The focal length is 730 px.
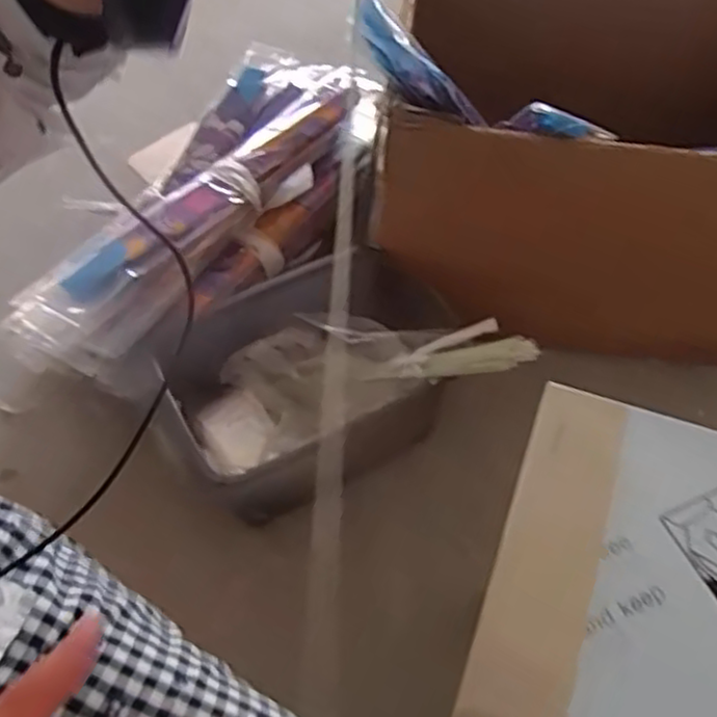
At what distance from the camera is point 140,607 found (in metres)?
0.48

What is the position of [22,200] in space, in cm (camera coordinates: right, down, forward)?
(-61.0, -28.8, 131.9)

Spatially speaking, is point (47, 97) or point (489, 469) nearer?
point (47, 97)

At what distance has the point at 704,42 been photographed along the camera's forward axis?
1.03m

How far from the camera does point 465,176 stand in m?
0.90

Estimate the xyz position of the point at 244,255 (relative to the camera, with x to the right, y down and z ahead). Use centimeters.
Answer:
(-16.8, -15.2, 107.3)

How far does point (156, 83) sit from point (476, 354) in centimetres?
140.1

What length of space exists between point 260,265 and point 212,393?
0.20 m

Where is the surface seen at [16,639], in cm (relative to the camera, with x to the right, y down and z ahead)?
(-18.6, 15.3, 39.7)

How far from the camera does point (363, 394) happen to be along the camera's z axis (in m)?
1.05

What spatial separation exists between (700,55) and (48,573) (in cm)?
105.6

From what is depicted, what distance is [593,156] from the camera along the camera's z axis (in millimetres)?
840

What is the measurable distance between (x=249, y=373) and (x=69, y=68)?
72.4 cm

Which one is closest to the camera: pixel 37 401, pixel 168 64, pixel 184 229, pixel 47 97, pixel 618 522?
pixel 47 97

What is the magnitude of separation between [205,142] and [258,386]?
1.344 ft

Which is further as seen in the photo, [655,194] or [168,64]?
[168,64]

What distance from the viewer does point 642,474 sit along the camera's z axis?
1.731 feet

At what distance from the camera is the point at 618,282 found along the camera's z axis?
1.03m

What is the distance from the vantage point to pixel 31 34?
1.125ft

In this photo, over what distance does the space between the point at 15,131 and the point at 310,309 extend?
2.140 feet

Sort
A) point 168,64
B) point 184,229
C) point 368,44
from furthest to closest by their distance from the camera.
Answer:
point 168,64 → point 184,229 → point 368,44

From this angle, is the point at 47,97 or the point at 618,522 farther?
the point at 618,522

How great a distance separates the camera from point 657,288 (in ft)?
3.36
